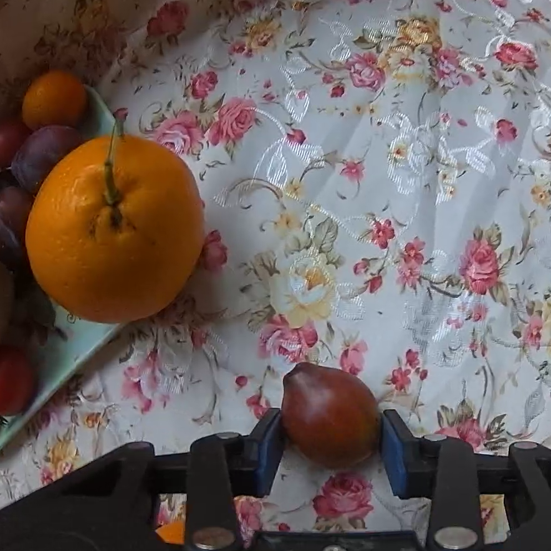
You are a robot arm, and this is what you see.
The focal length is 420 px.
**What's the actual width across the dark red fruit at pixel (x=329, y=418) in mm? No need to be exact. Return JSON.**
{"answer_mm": 30}

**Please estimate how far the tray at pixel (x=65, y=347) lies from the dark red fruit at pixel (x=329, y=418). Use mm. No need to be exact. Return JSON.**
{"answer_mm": 131}

